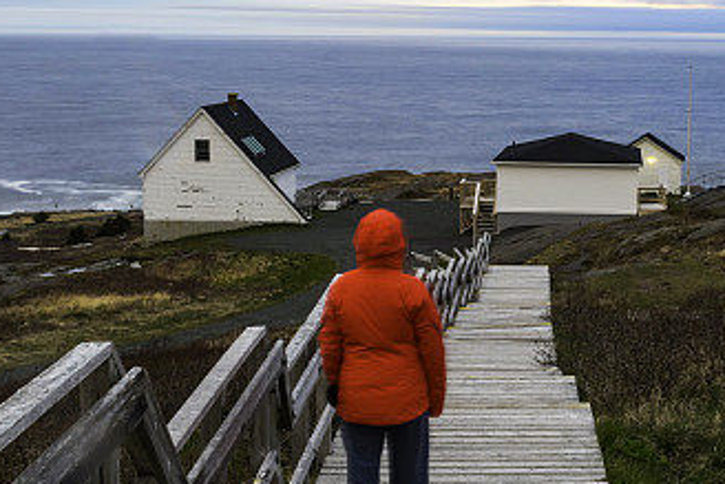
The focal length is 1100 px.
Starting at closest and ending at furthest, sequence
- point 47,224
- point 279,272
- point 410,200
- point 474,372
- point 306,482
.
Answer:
1. point 306,482
2. point 474,372
3. point 279,272
4. point 410,200
5. point 47,224

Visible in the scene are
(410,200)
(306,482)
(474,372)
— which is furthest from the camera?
(410,200)

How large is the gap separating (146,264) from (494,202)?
12.9 m

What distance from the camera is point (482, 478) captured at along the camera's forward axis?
7917mm

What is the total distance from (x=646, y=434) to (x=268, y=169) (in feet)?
130

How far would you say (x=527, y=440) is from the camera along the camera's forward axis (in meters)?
8.90

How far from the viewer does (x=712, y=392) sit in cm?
999

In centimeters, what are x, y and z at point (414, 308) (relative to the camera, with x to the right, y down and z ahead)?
(28, 34, 568)

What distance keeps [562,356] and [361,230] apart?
790 cm

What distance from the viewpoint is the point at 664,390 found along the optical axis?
10165mm

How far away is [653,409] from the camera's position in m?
9.52

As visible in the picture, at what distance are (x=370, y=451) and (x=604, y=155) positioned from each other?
120 feet

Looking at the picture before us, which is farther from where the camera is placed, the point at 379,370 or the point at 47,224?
the point at 47,224

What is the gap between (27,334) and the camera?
2939 cm

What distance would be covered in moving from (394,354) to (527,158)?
3629cm

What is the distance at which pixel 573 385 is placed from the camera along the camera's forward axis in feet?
36.1

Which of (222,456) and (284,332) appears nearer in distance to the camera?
(222,456)

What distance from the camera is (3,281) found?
4202 cm

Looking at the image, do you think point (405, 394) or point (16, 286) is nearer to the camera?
point (405, 394)

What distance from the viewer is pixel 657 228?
106ft

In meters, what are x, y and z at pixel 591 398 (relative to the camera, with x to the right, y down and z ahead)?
(2.19, 1.51, 10.48)

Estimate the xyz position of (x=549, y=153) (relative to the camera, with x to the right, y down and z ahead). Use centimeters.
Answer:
(710, -333, 4126)

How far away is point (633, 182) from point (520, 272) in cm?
2071
